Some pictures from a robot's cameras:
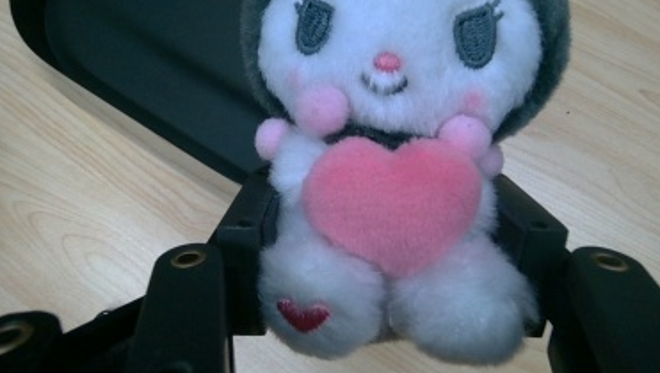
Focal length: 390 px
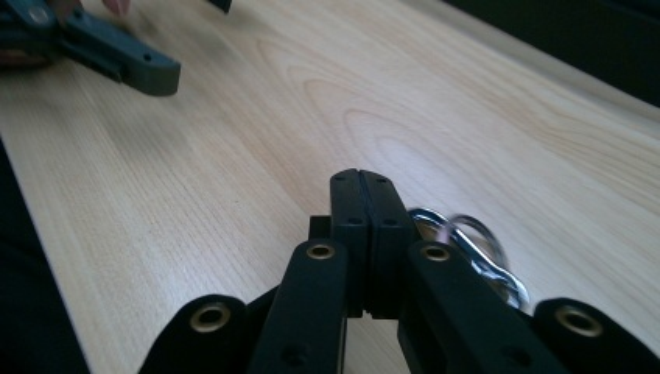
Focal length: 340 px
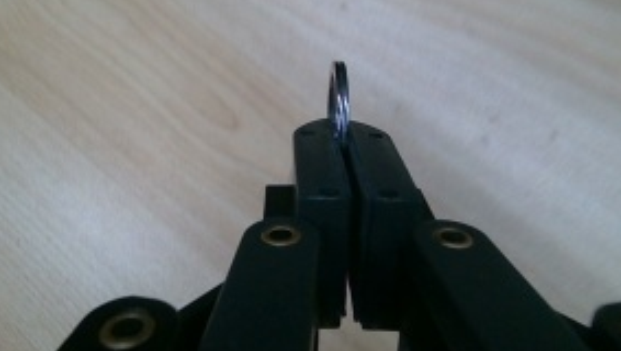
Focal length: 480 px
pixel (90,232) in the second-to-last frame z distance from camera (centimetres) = 14.1
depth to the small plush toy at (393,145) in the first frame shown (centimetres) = 8.0
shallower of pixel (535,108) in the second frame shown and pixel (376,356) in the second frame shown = pixel (376,356) in the second frame shown
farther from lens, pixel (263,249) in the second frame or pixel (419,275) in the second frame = pixel (263,249) in the second frame
